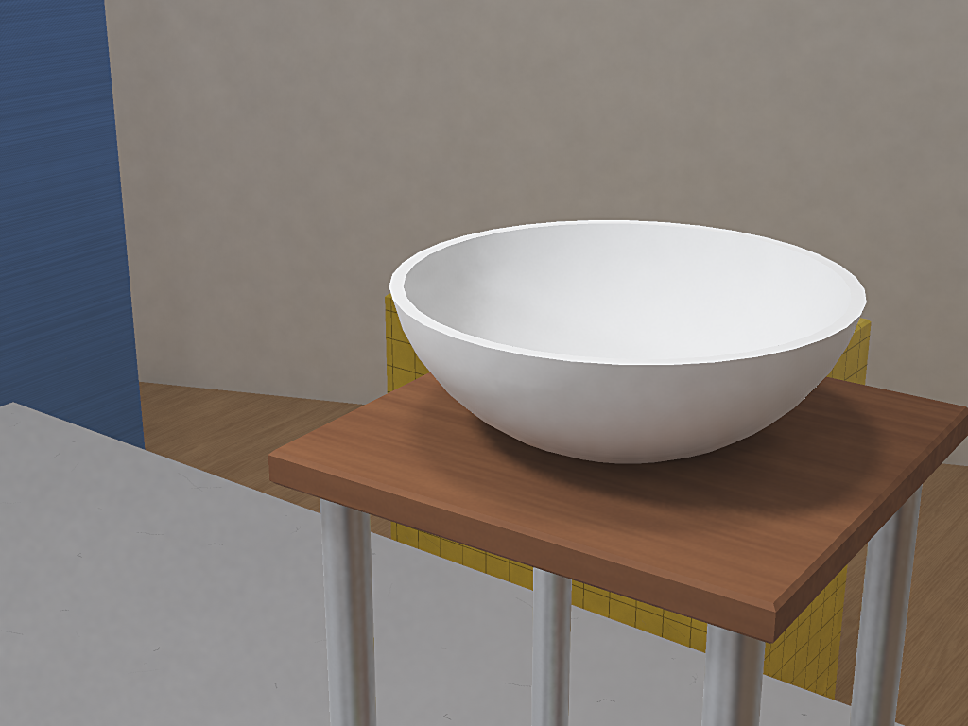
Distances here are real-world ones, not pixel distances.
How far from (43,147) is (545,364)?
6.285ft

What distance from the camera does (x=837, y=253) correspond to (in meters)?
3.013

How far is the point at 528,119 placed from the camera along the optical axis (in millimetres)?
3083

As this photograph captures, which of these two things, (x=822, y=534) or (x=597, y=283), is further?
(x=597, y=283)

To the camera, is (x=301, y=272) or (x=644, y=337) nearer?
(x=644, y=337)

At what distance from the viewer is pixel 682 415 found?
275 mm

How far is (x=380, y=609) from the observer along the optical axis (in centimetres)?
83.3

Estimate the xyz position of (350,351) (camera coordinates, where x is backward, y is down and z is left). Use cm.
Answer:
(-338.2, -2.7, 30.9)

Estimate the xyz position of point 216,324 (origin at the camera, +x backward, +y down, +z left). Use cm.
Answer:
(-344.9, -9.0, 62.9)

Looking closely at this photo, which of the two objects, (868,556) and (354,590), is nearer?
(354,590)

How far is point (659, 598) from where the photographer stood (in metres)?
0.263

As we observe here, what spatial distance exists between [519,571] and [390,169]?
4.650ft

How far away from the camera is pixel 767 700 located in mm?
747

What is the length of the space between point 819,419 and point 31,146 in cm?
187.8

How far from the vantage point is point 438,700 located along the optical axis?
2.452 ft

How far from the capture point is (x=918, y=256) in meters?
2.972

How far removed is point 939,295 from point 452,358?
2864mm
